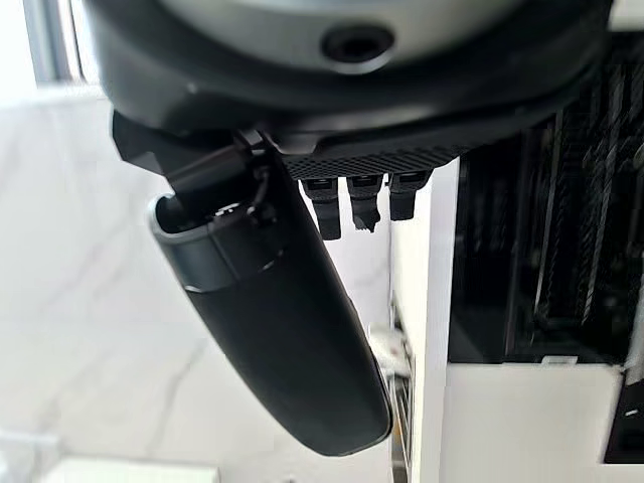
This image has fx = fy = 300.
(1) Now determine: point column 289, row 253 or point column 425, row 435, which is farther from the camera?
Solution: point column 425, row 435
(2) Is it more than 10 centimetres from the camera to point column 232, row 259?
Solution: nope
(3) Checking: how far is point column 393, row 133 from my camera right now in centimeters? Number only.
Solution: 6.4
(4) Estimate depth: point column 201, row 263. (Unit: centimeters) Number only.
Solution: 6.8
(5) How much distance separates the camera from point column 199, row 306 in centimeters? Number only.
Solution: 7.5
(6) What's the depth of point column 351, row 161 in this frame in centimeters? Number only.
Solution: 8.7
